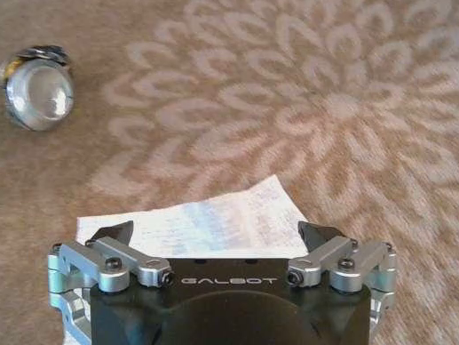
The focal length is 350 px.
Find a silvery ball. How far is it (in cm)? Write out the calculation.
Position in the image: (38, 94)
Edges: (31, 46), (41, 130)
Span in pixels = √((41 − 31)² + (130 − 46)²) = 85 px
Actual span ≈ 7.5 cm
Depth = focal length × actual span / span in pixels = 350 × 7.5 / 85 = 30.9 cm
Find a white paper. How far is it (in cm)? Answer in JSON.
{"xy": [204, 220], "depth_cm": 27.3}
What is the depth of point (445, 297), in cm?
23.3
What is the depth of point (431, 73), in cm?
32.9
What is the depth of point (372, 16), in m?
0.375
